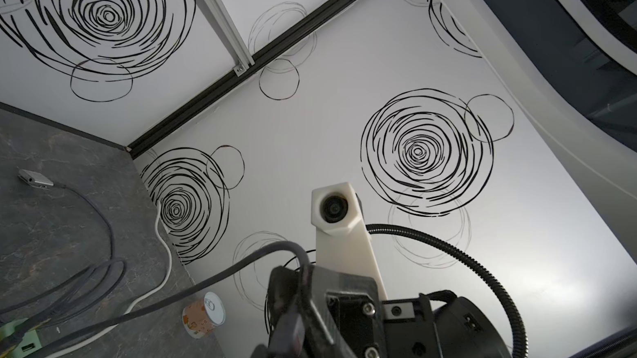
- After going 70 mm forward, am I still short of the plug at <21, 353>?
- yep
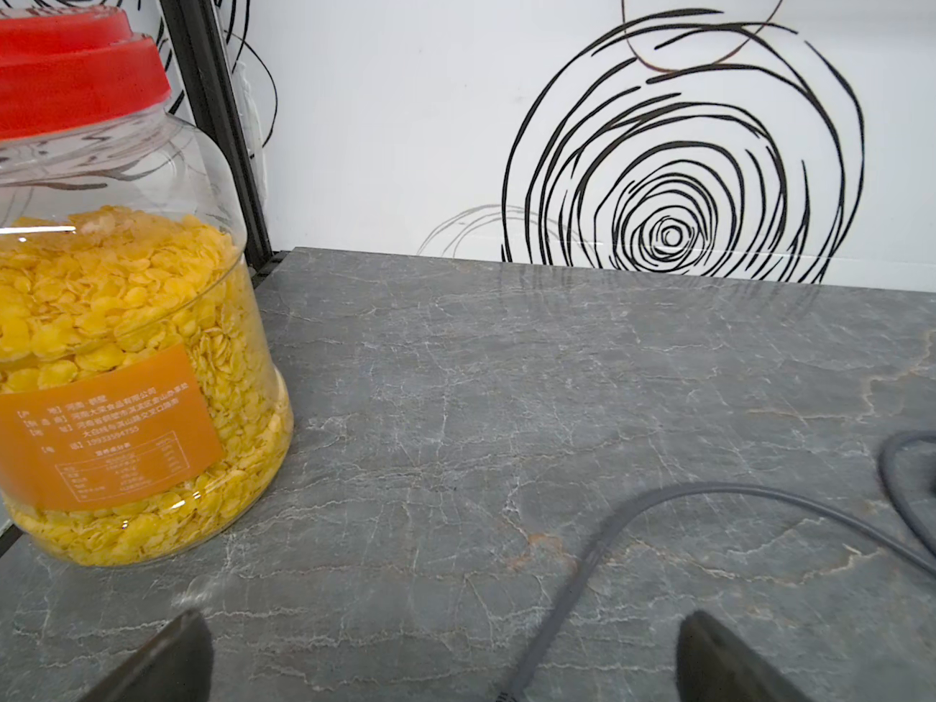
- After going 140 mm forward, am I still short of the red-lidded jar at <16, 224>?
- nope
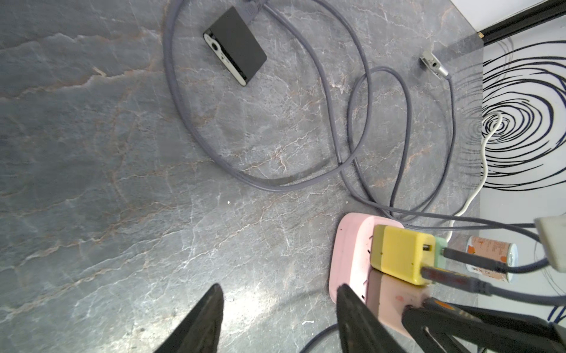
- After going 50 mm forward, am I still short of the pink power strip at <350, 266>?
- yep
